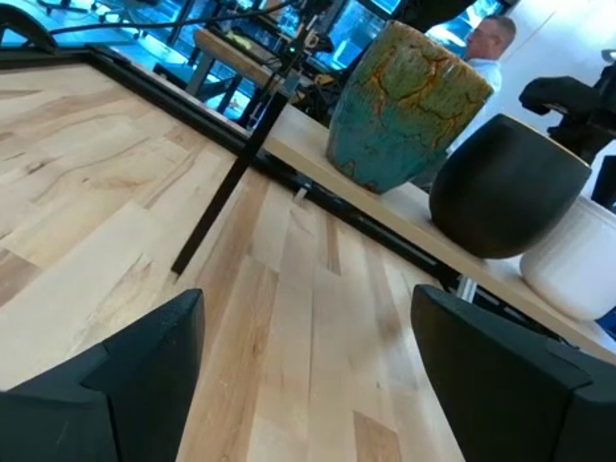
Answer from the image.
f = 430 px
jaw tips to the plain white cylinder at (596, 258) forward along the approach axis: 24.5 cm
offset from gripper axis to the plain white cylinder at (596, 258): 27.7 cm right; 9.3 cm down
